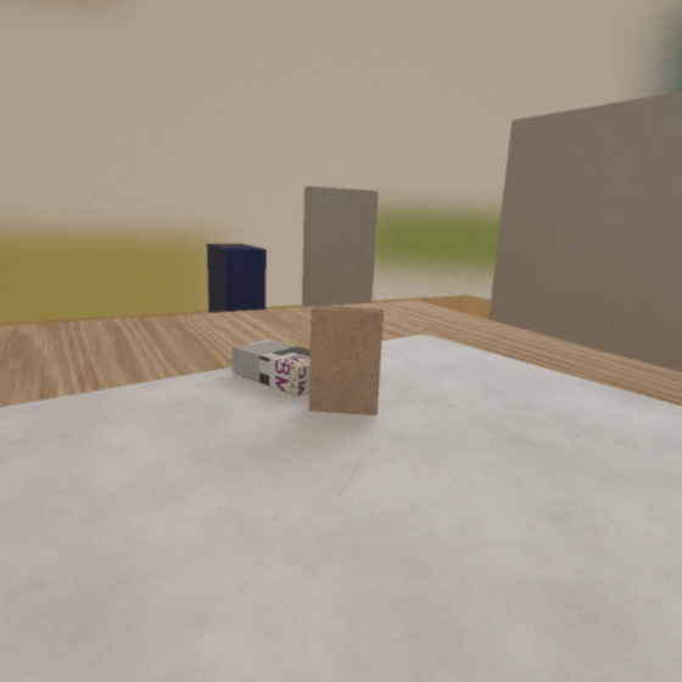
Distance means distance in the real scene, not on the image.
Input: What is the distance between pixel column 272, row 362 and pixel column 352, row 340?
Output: roughly 8 cm
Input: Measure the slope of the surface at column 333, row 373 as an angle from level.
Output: roughly 90 deg
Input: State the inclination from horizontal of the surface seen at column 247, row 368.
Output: roughly 90 deg
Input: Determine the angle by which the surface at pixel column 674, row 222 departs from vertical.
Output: roughly 0 deg
